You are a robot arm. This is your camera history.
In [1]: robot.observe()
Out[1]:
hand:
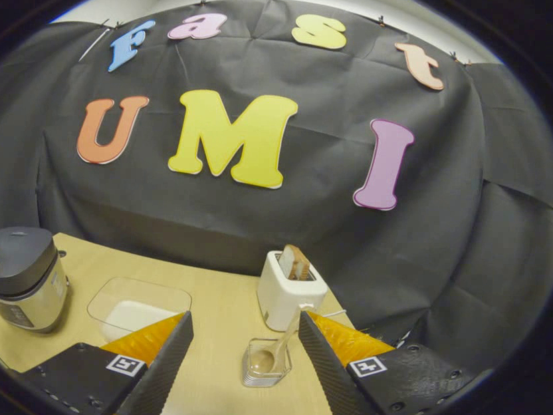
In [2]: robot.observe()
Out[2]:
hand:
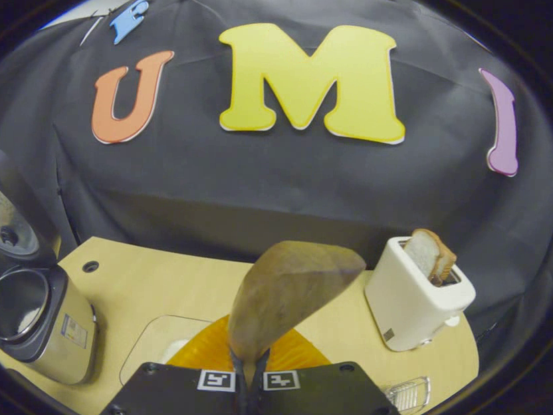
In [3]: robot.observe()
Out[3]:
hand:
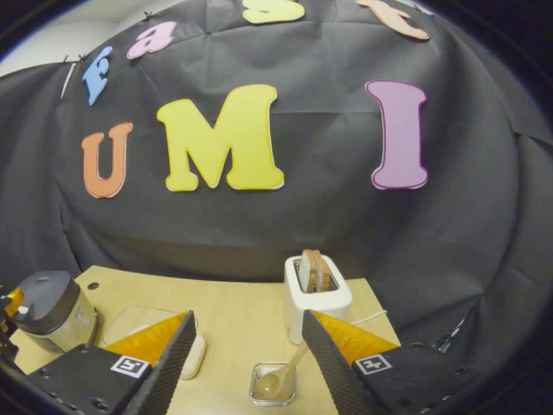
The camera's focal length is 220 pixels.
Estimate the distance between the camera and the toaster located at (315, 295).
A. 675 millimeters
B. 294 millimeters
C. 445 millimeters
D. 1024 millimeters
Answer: C
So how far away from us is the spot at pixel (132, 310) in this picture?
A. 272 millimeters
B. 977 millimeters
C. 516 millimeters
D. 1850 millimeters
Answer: C
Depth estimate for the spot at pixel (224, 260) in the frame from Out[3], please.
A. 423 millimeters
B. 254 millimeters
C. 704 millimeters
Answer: C
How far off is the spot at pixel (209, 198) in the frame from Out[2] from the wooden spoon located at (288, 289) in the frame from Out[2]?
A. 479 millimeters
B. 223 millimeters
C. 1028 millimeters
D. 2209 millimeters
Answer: A
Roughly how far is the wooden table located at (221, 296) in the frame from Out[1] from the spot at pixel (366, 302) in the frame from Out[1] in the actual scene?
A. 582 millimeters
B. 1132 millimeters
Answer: A
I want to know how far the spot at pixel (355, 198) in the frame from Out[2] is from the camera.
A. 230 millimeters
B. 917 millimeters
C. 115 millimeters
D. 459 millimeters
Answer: D
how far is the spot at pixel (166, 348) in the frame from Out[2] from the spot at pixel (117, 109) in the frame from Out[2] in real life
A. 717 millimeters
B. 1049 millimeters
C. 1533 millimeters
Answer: A
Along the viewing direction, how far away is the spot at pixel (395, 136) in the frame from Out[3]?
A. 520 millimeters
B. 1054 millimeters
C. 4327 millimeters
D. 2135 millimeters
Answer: A
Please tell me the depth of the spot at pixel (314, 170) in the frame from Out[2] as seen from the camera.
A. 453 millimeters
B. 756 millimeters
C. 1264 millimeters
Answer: A
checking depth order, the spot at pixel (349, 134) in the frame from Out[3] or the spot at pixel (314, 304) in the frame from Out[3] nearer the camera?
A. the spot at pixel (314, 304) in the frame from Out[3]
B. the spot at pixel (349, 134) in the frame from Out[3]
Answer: A
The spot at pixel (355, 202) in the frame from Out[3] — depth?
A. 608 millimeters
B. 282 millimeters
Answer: A
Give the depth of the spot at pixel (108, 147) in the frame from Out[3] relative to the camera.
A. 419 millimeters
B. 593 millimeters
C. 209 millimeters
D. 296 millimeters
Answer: B
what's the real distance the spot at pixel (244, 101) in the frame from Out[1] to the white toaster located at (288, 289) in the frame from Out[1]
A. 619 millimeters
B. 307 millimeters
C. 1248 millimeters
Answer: A
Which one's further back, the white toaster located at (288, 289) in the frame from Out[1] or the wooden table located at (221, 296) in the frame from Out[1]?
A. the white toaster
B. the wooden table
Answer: B
